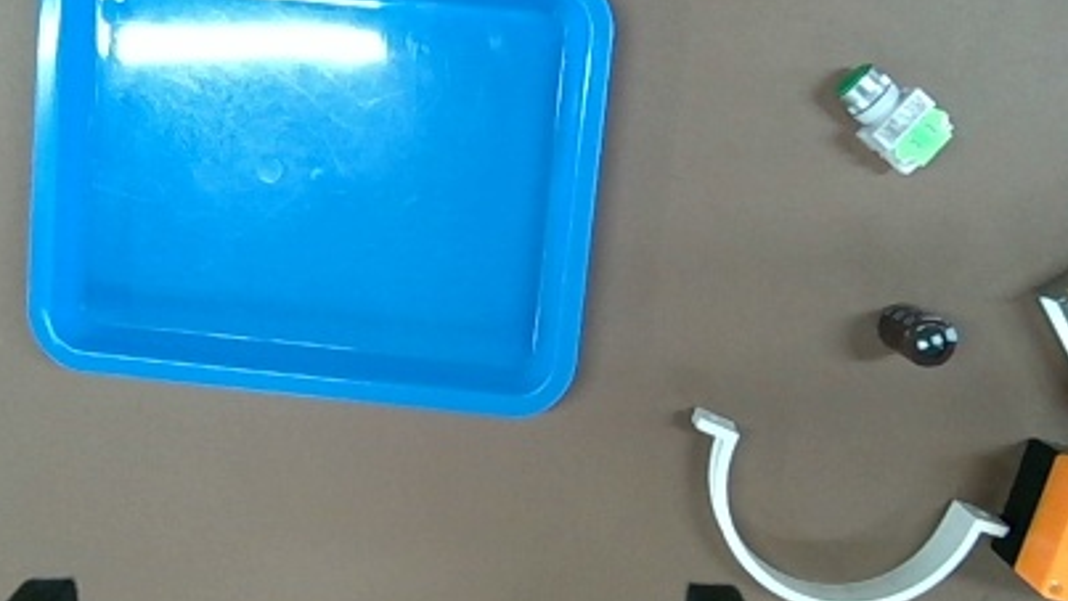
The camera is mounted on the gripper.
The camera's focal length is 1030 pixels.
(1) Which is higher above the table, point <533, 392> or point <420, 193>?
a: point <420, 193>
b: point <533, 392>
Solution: b
